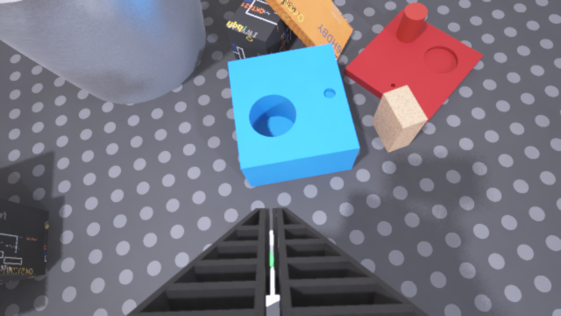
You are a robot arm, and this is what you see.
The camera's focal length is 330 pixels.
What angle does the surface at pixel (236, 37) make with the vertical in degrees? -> 0
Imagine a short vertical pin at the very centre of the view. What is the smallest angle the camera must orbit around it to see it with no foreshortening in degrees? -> 69
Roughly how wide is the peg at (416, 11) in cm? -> 2.0
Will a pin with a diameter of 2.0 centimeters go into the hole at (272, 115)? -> Yes
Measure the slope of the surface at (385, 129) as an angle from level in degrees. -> 90
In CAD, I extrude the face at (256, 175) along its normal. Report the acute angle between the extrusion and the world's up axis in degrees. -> 90
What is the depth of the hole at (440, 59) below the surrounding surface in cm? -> 0.4
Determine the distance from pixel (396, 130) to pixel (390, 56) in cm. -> 9.5
